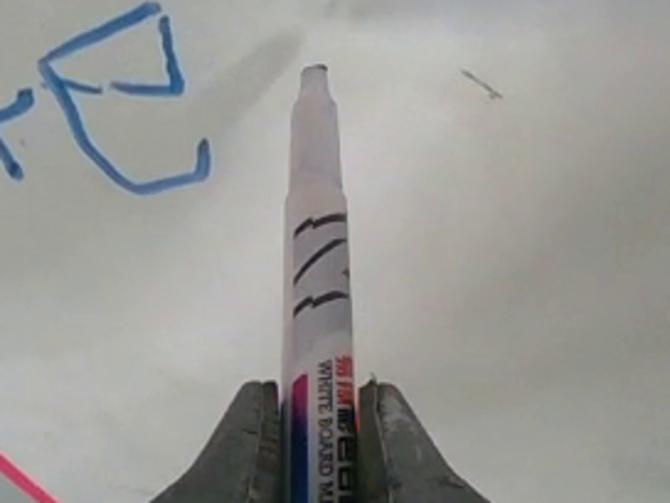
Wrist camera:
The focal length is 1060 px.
Next, the distance between the surface at (390, 129) and the marker at (314, 260). [millimeters] Tell me briefly.
Answer: Best guess: 74 mm.
How far does the surface at (390, 129) lie from the point of view of this shot in millimeters? Tell me briefly.
Answer: 226 mm.
Compute the norm of the vector from the surface at (284, 67) to the surface at (444, 72). [millimeters] Tell me briefly.
Answer: Close to 32 mm.
What's the distance from my viewpoint to the marker at (314, 260) in millimeters? Answer in a sentence.
Answer: It's 160 mm away.
From the camera, how far is the surface at (491, 321) in millimeters? Tell me briefly.
Answer: Maybe 278 mm.
